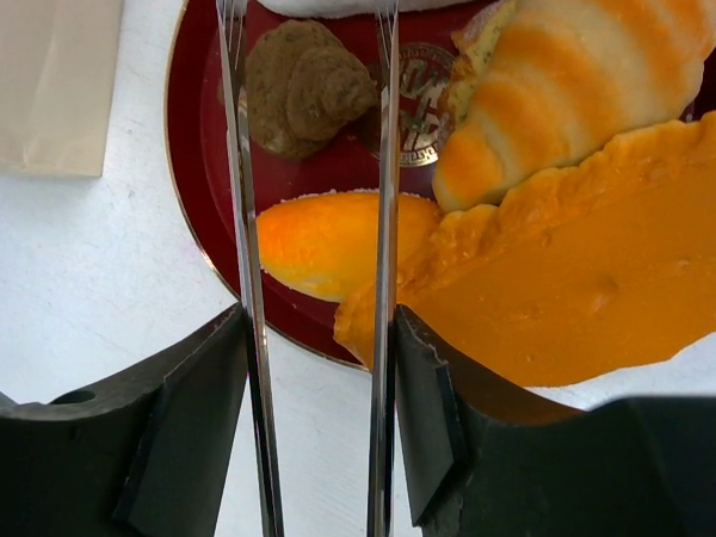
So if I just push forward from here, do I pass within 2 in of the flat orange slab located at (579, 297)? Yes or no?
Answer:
no
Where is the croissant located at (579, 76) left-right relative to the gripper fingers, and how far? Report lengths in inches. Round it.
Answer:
My estimate is 4 in to the right.
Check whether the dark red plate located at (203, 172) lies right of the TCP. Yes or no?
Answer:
no
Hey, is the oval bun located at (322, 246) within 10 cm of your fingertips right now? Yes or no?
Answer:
yes
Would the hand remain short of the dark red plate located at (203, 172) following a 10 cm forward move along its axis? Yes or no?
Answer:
yes
